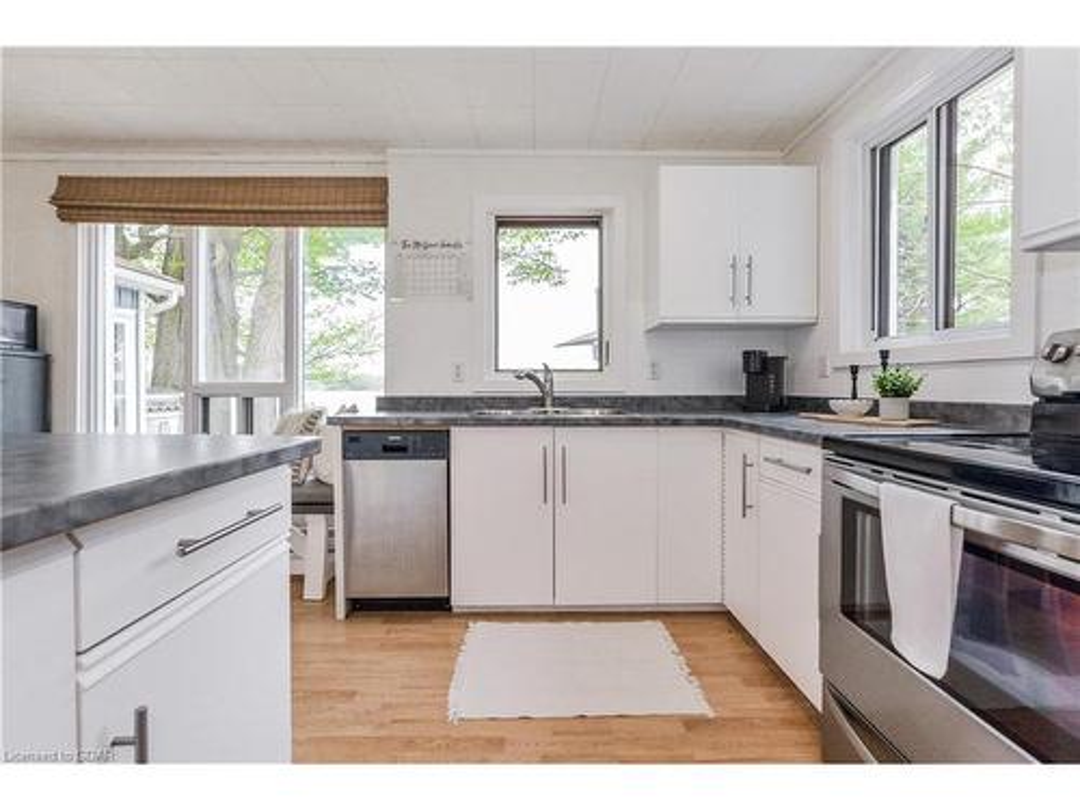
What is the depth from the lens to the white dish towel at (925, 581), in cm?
126.0
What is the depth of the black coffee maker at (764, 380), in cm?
322.9
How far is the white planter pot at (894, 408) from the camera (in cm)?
215.8
